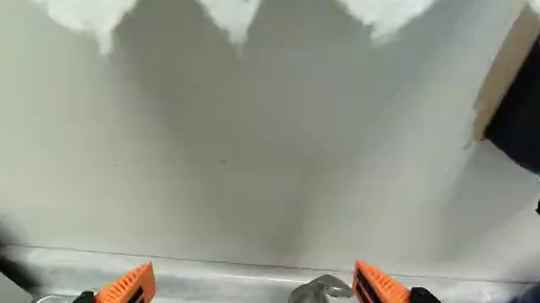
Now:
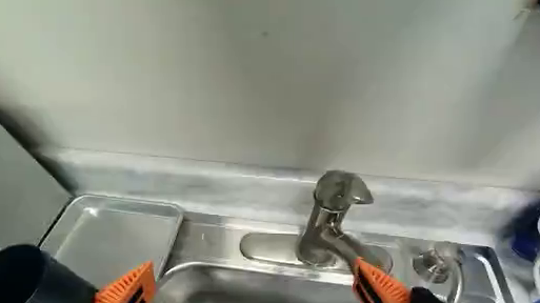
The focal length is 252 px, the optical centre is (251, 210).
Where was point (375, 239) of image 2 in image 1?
out of view
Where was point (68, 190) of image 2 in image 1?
[32, 288]
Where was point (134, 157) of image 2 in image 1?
[102, 255]
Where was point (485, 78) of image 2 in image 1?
[444, 194]
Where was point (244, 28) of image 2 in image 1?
[205, 156]
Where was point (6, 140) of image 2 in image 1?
out of view
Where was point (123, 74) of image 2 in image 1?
[89, 188]
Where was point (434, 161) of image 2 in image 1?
[408, 259]
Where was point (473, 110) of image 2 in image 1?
[438, 219]
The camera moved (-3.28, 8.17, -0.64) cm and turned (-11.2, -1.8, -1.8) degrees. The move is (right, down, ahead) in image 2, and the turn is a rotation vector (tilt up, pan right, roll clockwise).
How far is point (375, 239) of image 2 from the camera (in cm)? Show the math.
Match in image 1: out of view, so can't triangulate
Estimated depth: about 45.7 cm
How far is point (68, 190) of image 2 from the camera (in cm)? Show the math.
Match in image 1: (32, 288)
Lens distortion: small
Corrected for the turn = (32, 288) rotated by (11.2, 1.8, 1.8) degrees = (52, 229)
Disparity in y = 229 - 190 = 39 px
Pixels from centre = 229 - 210 = 19 px
Depth = (focal length * move down - pixels from centre * move ahead) / disparity = (252 * 8.17 - 19 * (-0.64)) / 39 = (2058.84 - (-12.16)) / 39 = 2071 / 39 = 53.1 cm
